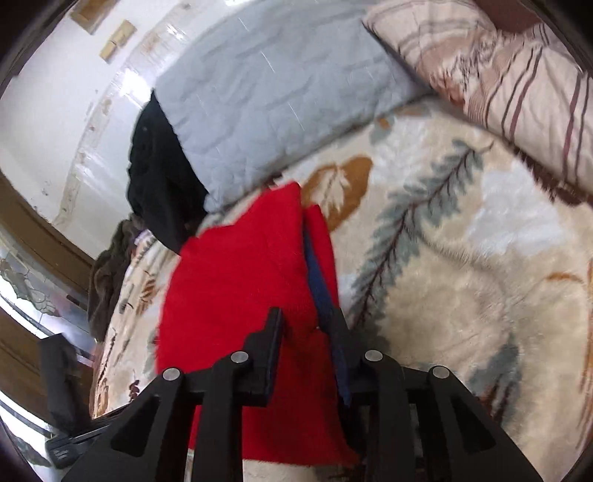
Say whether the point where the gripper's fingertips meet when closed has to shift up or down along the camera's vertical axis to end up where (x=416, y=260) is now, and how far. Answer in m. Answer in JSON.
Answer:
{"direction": "up", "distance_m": 0.031}

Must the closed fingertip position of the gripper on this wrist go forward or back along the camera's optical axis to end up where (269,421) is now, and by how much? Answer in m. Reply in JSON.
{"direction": "back", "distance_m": 0.027}

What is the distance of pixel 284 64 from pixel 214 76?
12.6 centimetres

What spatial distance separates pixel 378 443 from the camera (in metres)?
0.04

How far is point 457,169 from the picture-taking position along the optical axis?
0.535 feet

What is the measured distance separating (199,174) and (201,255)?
0.606 ft

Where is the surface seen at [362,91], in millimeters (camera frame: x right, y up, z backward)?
(91, 238, -265)

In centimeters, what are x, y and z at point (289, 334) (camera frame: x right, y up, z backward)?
(-0.6, -4.6, -12.5)

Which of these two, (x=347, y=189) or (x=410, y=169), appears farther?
(x=347, y=189)

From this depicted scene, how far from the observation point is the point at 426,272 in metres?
0.14

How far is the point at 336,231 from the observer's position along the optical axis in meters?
0.22

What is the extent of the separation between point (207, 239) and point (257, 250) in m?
0.12

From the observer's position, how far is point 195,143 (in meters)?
0.34

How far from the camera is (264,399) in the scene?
0.216ft

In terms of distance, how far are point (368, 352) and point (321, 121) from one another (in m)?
0.32

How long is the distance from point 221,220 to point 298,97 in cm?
25.3

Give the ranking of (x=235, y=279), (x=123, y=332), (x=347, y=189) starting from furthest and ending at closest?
(x=123, y=332) > (x=347, y=189) > (x=235, y=279)

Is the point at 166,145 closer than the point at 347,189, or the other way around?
the point at 347,189

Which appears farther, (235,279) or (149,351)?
(149,351)

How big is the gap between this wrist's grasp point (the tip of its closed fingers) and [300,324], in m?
0.005

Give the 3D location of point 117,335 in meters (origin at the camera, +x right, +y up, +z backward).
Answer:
(-0.520, -0.233, -0.461)

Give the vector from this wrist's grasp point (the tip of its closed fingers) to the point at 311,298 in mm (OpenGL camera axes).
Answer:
(6, 8, -13)

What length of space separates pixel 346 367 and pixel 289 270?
0.09 metres

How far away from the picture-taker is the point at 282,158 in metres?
0.34

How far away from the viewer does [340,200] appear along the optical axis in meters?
0.24

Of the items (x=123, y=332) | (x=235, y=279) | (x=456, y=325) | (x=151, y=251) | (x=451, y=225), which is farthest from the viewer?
(x=151, y=251)

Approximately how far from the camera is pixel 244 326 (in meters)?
0.15
